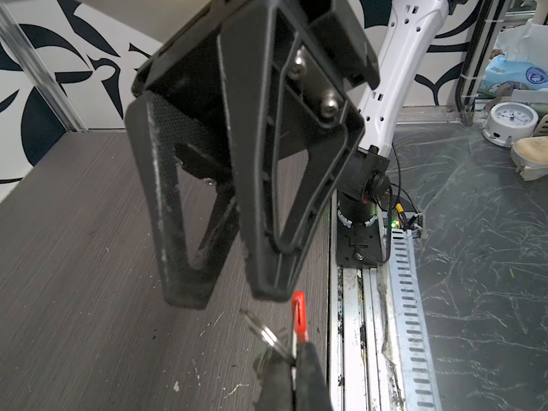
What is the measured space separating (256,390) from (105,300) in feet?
0.916

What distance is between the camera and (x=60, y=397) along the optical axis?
16.30 inches

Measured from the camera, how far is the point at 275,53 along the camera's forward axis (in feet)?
0.311

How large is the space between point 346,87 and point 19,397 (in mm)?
546

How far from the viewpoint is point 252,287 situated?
8.8 cm

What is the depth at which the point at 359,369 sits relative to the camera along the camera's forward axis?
14.84 inches

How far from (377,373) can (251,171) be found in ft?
1.227

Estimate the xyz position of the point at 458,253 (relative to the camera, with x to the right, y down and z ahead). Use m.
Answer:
(0.286, 0.068, 0.446)

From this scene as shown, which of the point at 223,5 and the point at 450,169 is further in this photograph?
the point at 450,169

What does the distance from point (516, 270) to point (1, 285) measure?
824mm

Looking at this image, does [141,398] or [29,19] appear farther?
[29,19]

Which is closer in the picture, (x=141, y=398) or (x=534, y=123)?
(x=141, y=398)

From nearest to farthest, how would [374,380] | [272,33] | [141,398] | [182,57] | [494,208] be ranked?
1. [272,33]
2. [182,57]
3. [374,380]
4. [141,398]
5. [494,208]

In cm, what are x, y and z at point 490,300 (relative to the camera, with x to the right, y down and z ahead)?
(29.8, 12.1, 39.8)

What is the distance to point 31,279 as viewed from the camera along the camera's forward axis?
54.1 cm

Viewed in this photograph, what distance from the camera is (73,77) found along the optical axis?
77.7 cm

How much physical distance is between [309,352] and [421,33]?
0.397 meters

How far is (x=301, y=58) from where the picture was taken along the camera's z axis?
0.328 feet

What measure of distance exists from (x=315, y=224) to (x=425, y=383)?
1.148 feet

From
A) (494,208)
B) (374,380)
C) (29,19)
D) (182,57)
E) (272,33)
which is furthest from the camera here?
(29,19)

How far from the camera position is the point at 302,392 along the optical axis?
0.239 feet

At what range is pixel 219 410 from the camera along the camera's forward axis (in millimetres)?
374

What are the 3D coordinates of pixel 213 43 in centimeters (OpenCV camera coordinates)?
(-2.1, -5.3, 10.2)
